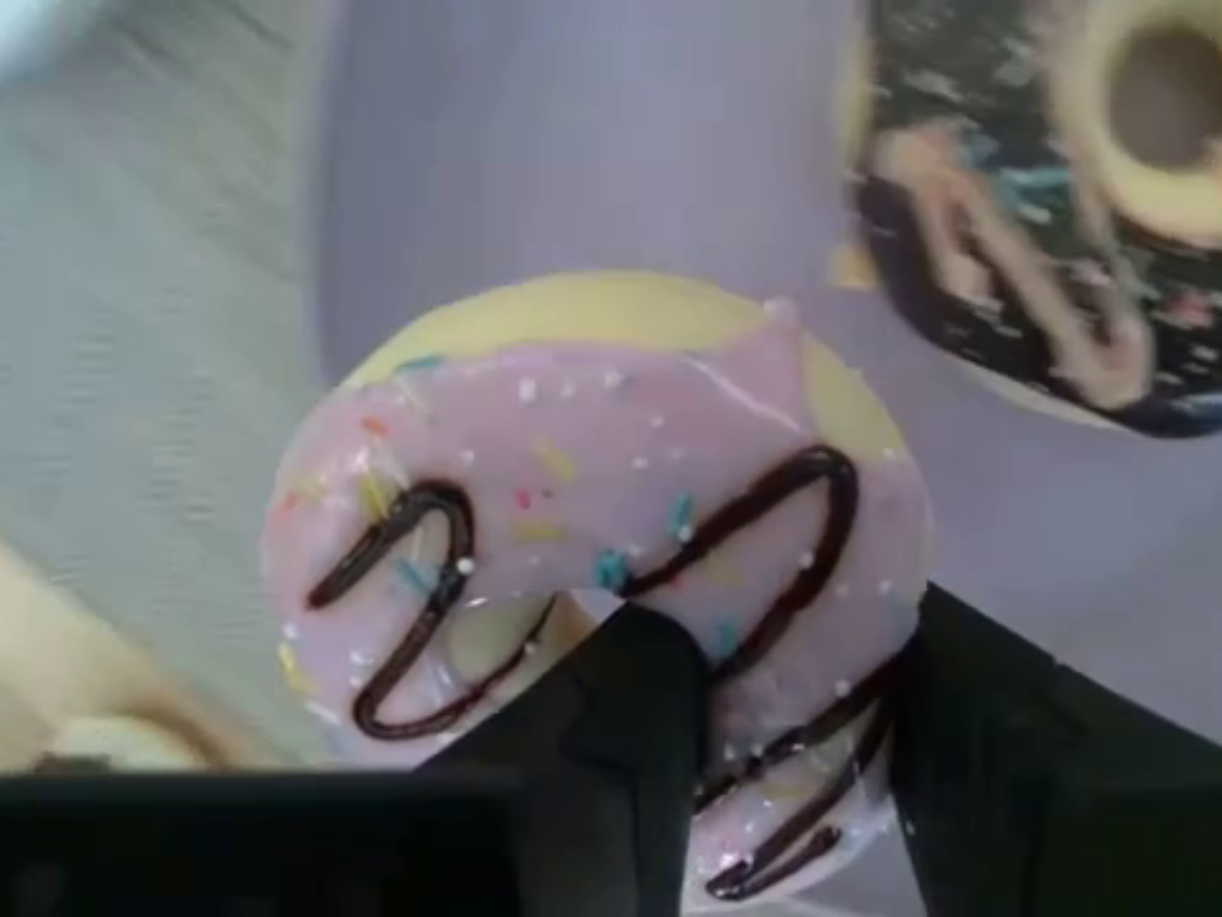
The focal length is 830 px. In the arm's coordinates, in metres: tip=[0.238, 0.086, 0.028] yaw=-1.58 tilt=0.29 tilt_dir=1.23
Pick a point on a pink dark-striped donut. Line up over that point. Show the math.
Pink dark-striped donut: at (599, 546)
Where the gripper would land: (806, 600)
Offset right in the image ≈ -0.015 m
Offset up in the image ≈ 0.017 m
Image right, in the arm's axes = (cos(yaw), sin(yaw)) = (cos(-1.58), sin(-1.58)) = (-0.009, -1.000)
Image up, in the arm's axes = (-sin(yaw), cos(yaw)) = (1.000, -0.009)
Move = offset right · image right + offset up · image up = -0.015 · (-0.009, -1.000) + 0.017 · (1.000, -0.009) = (0.017, 0.015) m
Target = tip + move = (0.238, 0.086) + (0.017, 0.015) = (0.255, 0.101) m
Length of the move = √(0.017² + 0.015²) = 0.023 m
Already lined up (within 0.02 m)? 0.023 ≥ 0.02, so no
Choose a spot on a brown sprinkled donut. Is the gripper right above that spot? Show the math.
Brown sprinkled donut: at (1182, 179)
Where the gripper would land: (806, 600)
Offset right in the image ≈ 0.040 m
Offset up in the image ≈ 0.052 m
Image right, in the arm's axes = (cos(yaw), sin(yaw)) = (cos(-1.58), sin(-1.58)) = (-0.009, -1.000)
Image up, in the arm's axes = (-sin(yaw), cos(yaw)) = (1.000, -0.009)
Move = offset right · image right + offset up · image up = 0.040 · (-0.009, -1.000) + 0.052 · (1.000, -0.009) = (0.052, -0.040) m
Target = tip + move = (0.238, 0.086) + (0.052, -0.040) = (0.290, 0.046) m
Length of the move = √(0.052² + (-0.040)²) = 0.066 m
Lined up (within 0.02 m)? 0.066 ≥ 0.02, so no
